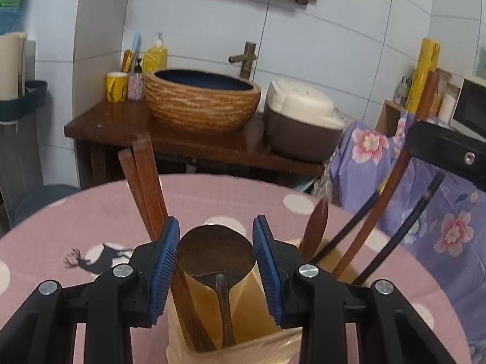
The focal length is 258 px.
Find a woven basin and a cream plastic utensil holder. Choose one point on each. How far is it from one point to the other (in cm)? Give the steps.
Woven basin: at (200, 98), depth ≈ 67.1 cm
Cream plastic utensil holder: at (237, 357), depth ≈ 12.3 cm
Offset in the image plane ≈ 28.7 cm
Depth offset = 67.1 - 12.3 = 54.8 cm
Straight-line distance = sqrt(offset in the image plane^2 + depth offset^2) = sqrt(28.7^2 + 54.8^2) = 61.9 cm
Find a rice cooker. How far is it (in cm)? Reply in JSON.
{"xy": [299, 119], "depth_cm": 63.5}
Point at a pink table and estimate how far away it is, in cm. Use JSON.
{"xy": [47, 236], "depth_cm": 31.8}
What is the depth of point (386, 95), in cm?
107.5
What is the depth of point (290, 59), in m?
1.03
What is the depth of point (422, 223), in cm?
69.3
